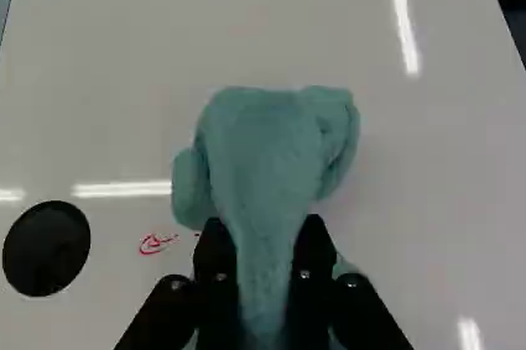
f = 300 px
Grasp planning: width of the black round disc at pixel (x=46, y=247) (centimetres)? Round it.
9
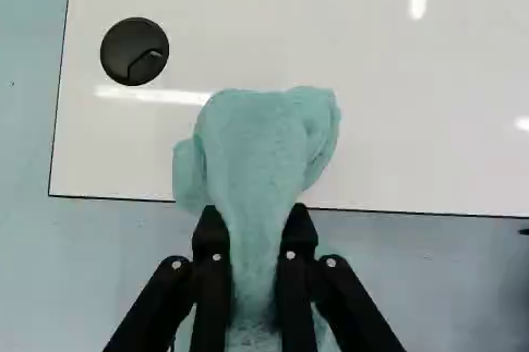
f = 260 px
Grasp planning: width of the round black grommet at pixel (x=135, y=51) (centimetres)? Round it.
9
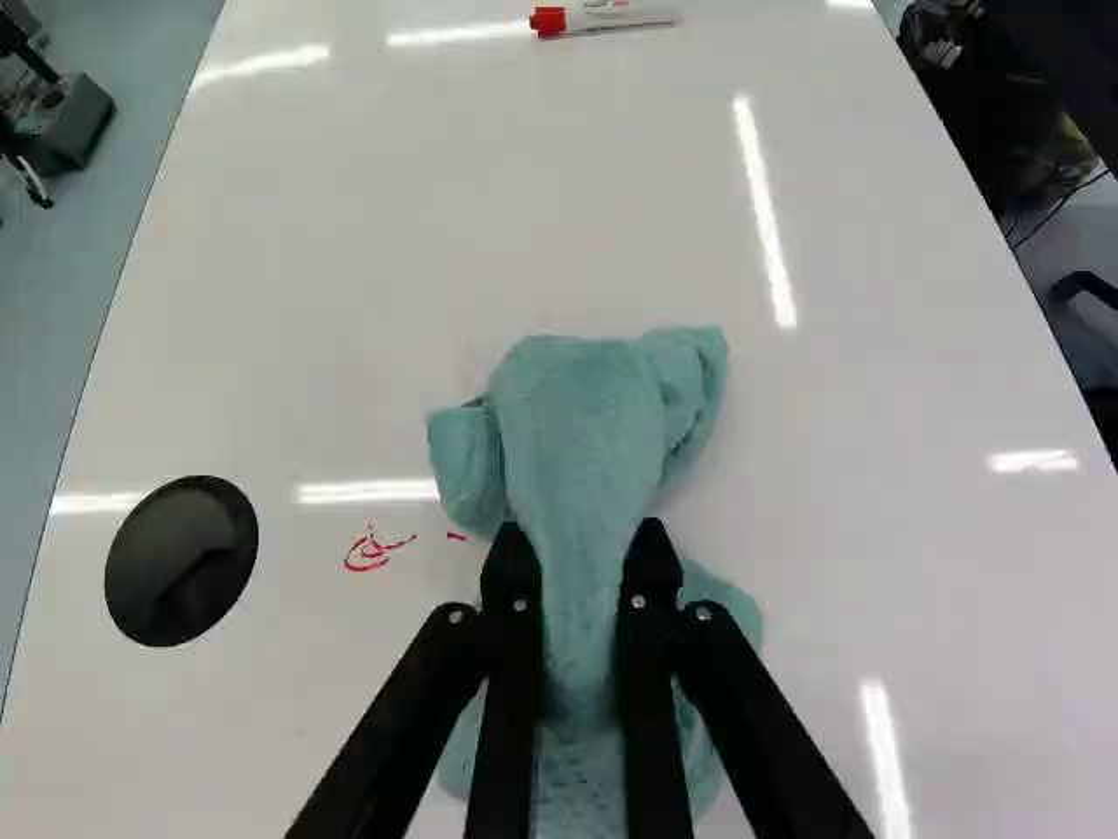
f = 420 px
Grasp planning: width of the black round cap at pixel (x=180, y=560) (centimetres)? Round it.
9
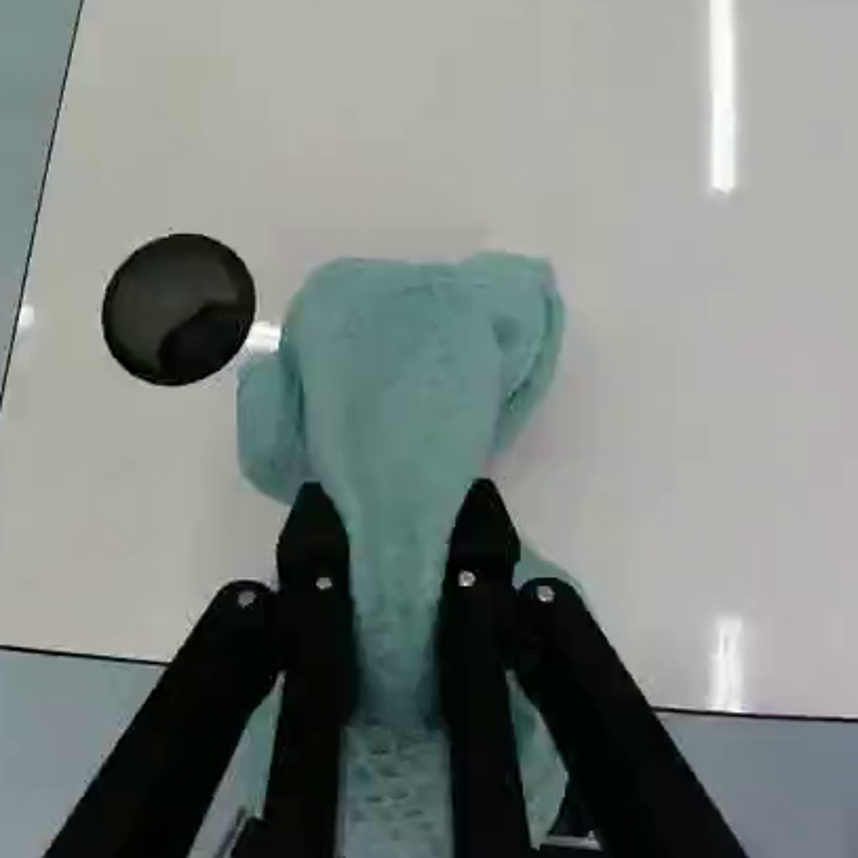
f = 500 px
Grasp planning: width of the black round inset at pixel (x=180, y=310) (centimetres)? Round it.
9
